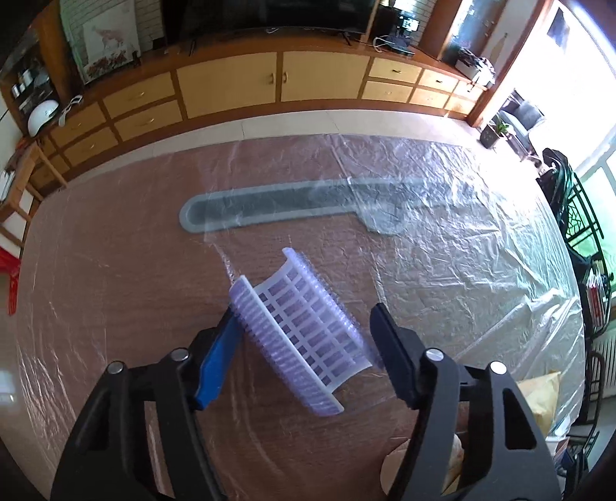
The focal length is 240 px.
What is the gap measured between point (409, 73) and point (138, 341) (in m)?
1.895

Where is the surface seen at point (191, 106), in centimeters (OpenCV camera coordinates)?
(-65.8, -83.4, 105.4)

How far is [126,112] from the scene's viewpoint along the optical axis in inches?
34.07

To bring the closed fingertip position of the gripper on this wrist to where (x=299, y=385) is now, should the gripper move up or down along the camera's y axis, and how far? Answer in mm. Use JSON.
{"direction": "down", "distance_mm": 20}

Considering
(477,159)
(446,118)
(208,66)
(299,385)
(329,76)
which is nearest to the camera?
(299,385)

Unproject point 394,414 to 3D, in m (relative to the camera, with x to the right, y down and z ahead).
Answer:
(0.052, 0.096, 0.109)

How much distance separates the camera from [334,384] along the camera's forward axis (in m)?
0.090

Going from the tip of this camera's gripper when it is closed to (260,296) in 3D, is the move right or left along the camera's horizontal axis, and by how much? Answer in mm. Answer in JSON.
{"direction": "left", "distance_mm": 20}

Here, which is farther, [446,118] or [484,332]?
[446,118]

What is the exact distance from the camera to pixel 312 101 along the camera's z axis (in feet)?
4.292

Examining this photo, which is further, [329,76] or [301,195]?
[329,76]

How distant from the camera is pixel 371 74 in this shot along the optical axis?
3.856 feet

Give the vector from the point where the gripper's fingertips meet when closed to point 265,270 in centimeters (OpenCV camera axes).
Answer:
(-2.3, -2.5, 0.3)

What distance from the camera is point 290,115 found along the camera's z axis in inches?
52.48

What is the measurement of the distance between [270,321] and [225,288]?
45 mm

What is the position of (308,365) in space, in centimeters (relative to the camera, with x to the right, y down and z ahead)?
(0.1, 4.6, 8.9)

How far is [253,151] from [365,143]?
96 millimetres

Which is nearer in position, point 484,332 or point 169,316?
point 169,316

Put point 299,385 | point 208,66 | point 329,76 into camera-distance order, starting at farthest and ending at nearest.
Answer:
point 329,76, point 208,66, point 299,385

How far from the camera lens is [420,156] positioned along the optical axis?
194mm

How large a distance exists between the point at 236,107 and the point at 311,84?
0.474m

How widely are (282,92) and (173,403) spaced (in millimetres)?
1514

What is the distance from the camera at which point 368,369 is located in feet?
0.389

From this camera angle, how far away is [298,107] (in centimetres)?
132.5

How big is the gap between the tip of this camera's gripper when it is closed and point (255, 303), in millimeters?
42

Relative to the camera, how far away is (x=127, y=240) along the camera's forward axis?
0.127m

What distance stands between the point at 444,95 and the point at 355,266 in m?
2.157
